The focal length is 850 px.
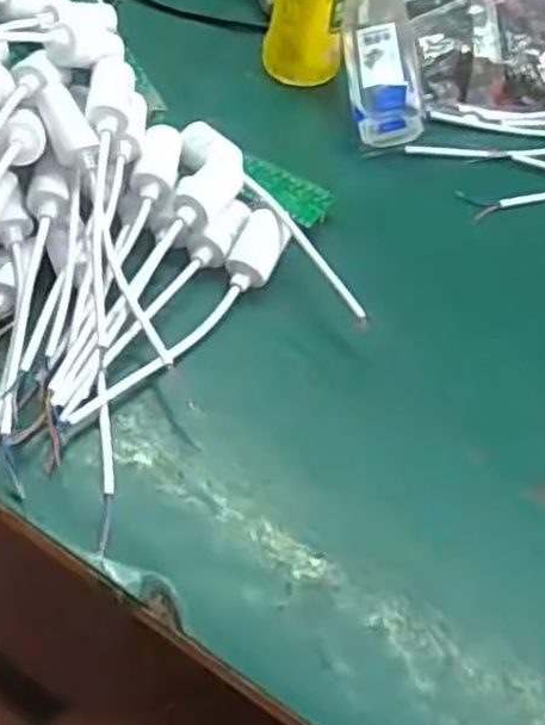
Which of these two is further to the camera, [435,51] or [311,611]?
[435,51]

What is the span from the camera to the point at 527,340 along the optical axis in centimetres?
52.5

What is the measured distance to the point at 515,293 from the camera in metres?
0.547

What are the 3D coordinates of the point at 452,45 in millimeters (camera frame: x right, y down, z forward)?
(142, -249, 645)

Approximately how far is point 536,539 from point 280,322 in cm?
18.6

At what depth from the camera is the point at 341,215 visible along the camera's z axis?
1.894ft

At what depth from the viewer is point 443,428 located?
1.607 feet

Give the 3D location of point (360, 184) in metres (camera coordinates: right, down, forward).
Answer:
(0.063, -0.128, 0.597)

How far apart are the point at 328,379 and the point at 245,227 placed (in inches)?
4.39

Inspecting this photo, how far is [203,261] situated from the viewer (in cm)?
52.8

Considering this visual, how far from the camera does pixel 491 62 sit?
2.119ft

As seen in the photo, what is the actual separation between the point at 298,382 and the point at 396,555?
0.115m

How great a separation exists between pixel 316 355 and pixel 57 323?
0.155 meters

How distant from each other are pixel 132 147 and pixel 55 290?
4.23 inches

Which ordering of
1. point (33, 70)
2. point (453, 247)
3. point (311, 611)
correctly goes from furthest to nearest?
1. point (453, 247)
2. point (33, 70)
3. point (311, 611)

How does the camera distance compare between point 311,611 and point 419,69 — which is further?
point 419,69

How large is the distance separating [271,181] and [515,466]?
0.787 ft

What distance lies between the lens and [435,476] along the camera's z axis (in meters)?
0.471

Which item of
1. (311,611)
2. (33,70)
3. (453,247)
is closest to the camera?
(311,611)

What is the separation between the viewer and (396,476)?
0.471 metres

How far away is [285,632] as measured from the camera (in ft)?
1.350

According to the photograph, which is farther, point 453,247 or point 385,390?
point 453,247

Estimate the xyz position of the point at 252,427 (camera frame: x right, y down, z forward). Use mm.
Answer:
(-12, 34, 483)
